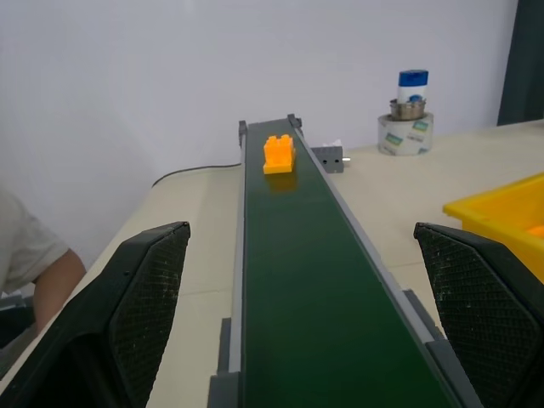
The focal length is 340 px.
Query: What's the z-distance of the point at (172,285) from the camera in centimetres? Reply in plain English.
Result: Close to 8.9 cm.
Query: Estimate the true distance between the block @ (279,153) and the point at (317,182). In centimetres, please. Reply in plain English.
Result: 7.0 cm or so.
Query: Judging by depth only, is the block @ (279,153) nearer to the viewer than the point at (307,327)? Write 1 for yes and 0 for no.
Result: 0
